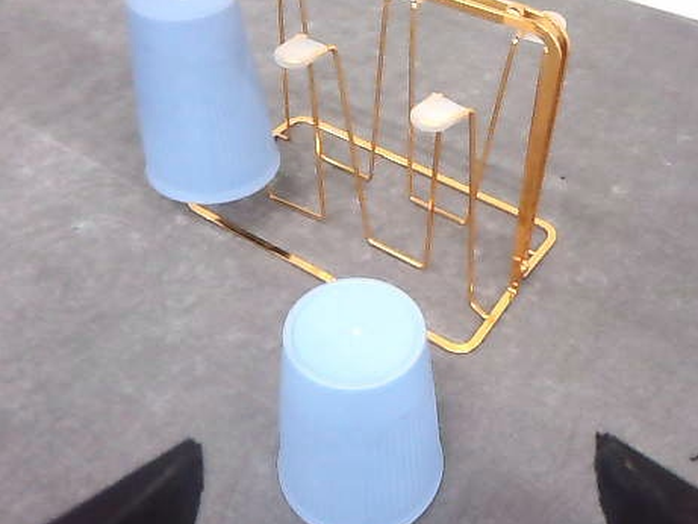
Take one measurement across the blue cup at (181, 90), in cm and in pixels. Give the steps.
Real size ≈ 6.6 cm
Opposite edges: (137, 98), (257, 78)
Size in the image = √((257 - 137)² + (98 - 78)²) = 122 px
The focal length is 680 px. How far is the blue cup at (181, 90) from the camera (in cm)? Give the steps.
Depth = focal length × real size / size in the image = 680 × 6.6 / 122 = 36.8 cm
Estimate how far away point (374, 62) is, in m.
0.599
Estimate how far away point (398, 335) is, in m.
0.266
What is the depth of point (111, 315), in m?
0.410
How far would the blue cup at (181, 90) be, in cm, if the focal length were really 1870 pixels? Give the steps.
Depth = focal length × real size / size in the image = 1870 × 6.6 / 122 = 101.2 cm
